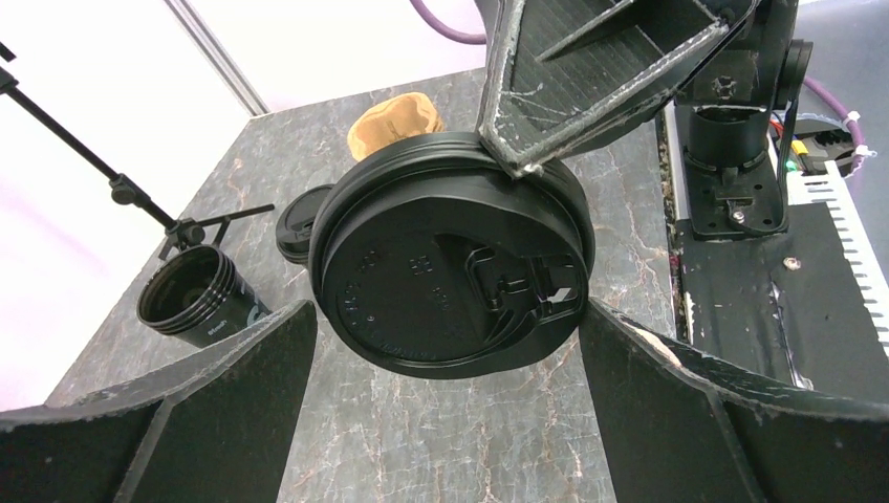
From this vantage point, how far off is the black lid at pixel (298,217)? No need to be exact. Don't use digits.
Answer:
seventeen inches
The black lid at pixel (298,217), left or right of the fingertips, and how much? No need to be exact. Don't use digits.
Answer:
left: six inches
